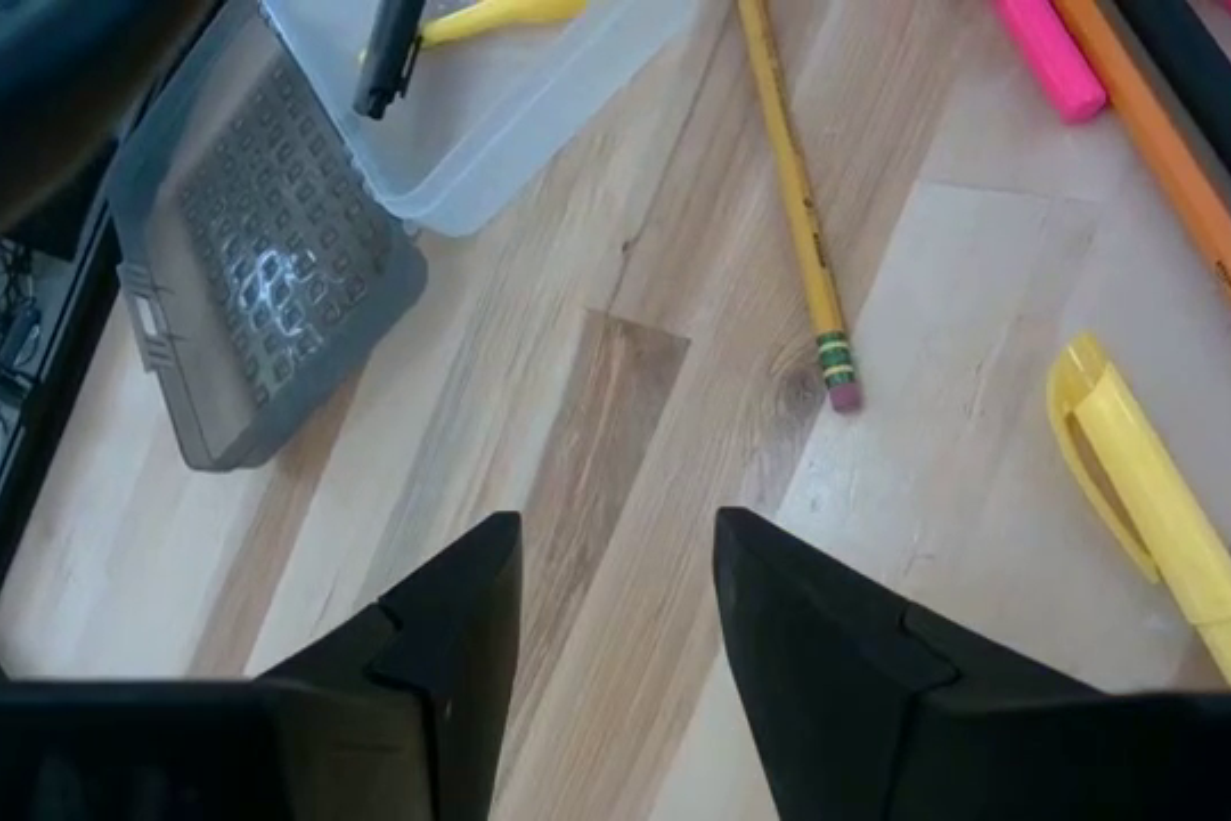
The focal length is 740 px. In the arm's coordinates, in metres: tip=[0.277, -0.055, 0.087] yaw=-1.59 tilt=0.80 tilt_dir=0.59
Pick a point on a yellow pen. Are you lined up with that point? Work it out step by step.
Yellow pen: pixel (1159, 523)
Going straight down, the gripper lands at: (791, 584)
Gap right in the image: about 0.077 m
Gap up in the image: about 0.008 m
Image right, in the arm's axes = (cos(yaw), sin(yaw)) = (cos(-1.59), sin(-1.59)) = (-0.019, -1.000)
Image up, in the arm's axes = (-sin(yaw), cos(yaw)) = (1.000, -0.019)
Move = gap right * image right + gap up * image up = 0.077 * (-0.019, -1.000) + 0.008 * (1.000, -0.019) = (0.007, -0.077) m
New position = tip + move = (0.277, -0.055) + (0.007, -0.077) = (0.284, -0.132) m
Length of the move = sqrt(0.007^2 + (-0.077)^2) = 0.077 m
Lined up (within 0.02 m)? 0.077 >= 0.02, so no
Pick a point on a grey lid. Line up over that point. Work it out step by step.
Grey lid: pixel (254, 240)
Going straight down, the gripper lands at: (791, 584)
Gap right in the image: about -0.241 m
Gap up in the image: about 0.169 m
Image right, in the arm's axes = (cos(yaw), sin(yaw)) = (cos(-1.59), sin(-1.59)) = (-0.019, -1.000)
Image up, in the arm's axes = (-sin(yaw), cos(yaw)) = (1.000, -0.019)
Move = gap right * image right + gap up * image up = -0.241 * (-0.019, -1.000) + 0.169 * (1.000, -0.019) = (0.174, 0.238) m
New position = tip + move = (0.277, -0.055) + (0.174, 0.238) = (0.451, 0.183) m
Length of the move = sqrt(0.174^2 + 0.238^2) = 0.295 m
Lined up already (within 0.02 m)? 0.295 >= 0.02, so no
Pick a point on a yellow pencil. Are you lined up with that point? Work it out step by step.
Yellow pencil: pixel (792, 210)
Going straight down, the gripper lands at: (791, 584)
Gap right in the image: about 0.011 m
Gap up in the image: about 0.103 m
Image right, in the arm's axes = (cos(yaw), sin(yaw)) = (cos(-1.59), sin(-1.59)) = (-0.019, -1.000)
Image up, in the arm's axes = (-sin(yaw), cos(yaw)) = (1.000, -0.019)
Move = gap right * image right + gap up * image up = 0.011 * (-0.019, -1.000) + 0.103 * (1.000, -0.019) = (0.103, -0.013) m
New position = tip + move = (0.277, -0.055) + (0.103, -0.013) = (0.380, -0.068) m
Length of the move = sqrt(0.103^2 + (-0.013)^2) = 0.104 m
Lined up (within 0.02 m)? 0.104 >= 0.02, so no
